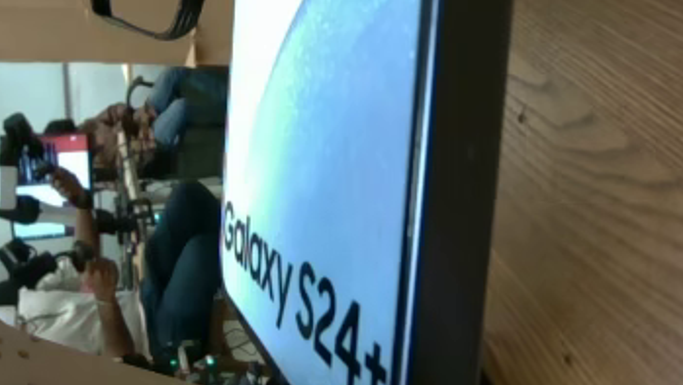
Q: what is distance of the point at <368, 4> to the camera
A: approx. 0.070 m
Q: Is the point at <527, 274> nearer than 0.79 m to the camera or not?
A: yes
